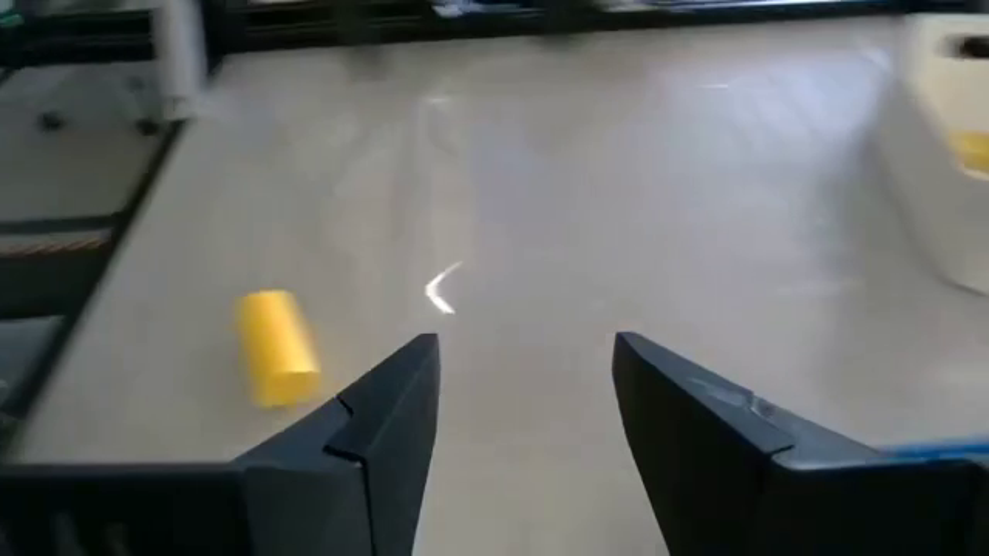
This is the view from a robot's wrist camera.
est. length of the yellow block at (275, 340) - 7 centimetres.
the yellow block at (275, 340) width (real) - 4 centimetres.
